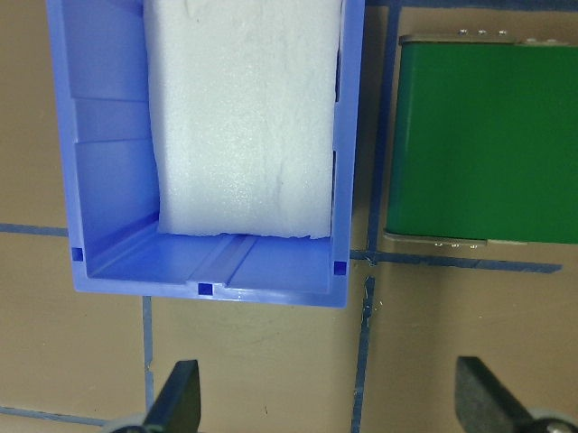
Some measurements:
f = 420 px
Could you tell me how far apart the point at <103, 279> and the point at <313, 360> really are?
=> 24.8 cm.
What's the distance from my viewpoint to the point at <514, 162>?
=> 32.4 cm.
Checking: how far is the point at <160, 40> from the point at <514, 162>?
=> 31.4 cm.
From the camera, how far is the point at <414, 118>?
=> 32.4 cm.
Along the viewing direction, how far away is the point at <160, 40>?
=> 37.1 cm.
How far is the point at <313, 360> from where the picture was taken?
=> 46.0 cm.
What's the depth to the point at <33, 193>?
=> 44.9 cm.
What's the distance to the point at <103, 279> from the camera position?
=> 31.0 cm.
